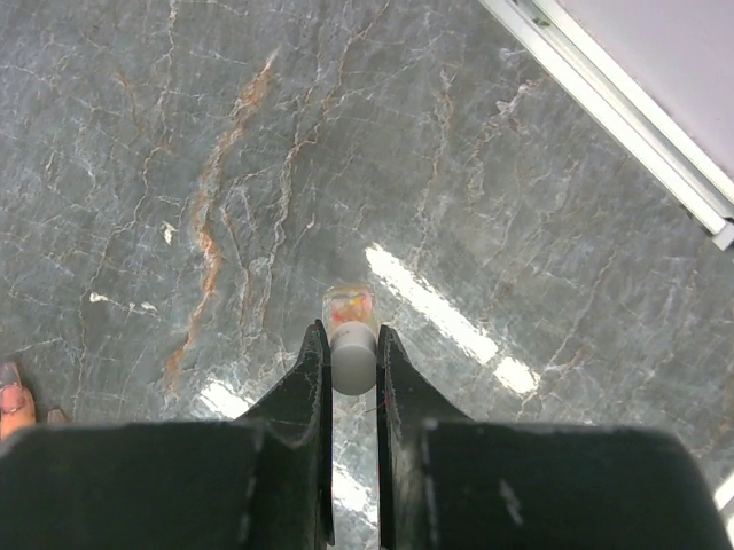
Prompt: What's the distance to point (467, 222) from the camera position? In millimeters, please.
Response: Somewhere near 227 millimeters.

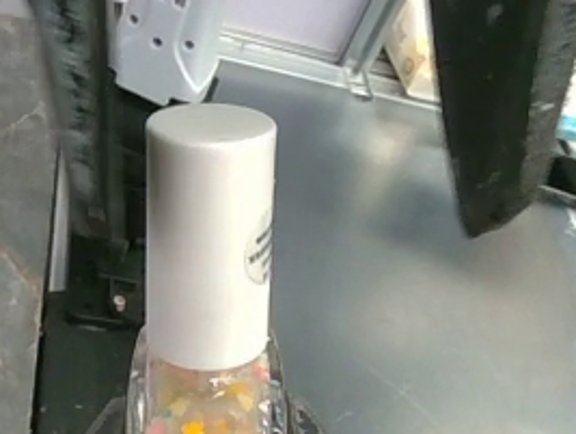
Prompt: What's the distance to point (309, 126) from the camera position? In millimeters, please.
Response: Somewhere near 819 millimeters.

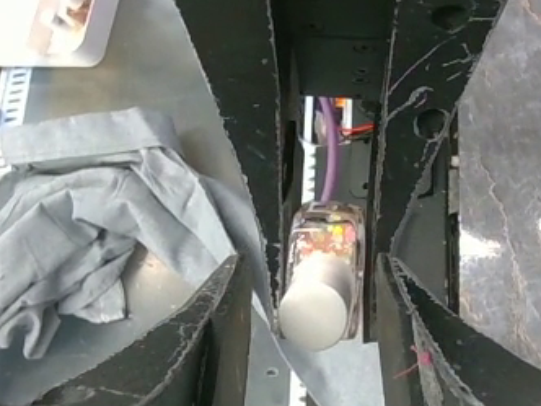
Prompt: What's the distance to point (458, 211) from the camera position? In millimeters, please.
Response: Somewhere near 506 millimeters.

